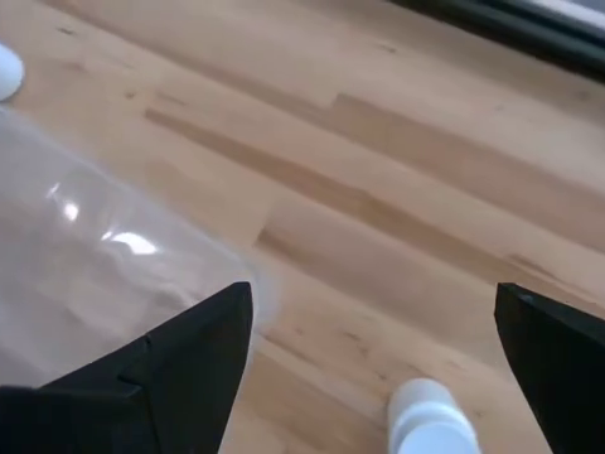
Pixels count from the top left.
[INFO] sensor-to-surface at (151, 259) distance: 27.4 centimetres
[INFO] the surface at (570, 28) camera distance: 22.7 centimetres
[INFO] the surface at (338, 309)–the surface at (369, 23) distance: 18.8 centimetres
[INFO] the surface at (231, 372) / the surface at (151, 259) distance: 20.1 centimetres
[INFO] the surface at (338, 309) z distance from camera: 24.5 centimetres
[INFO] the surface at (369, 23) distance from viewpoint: 26.5 centimetres
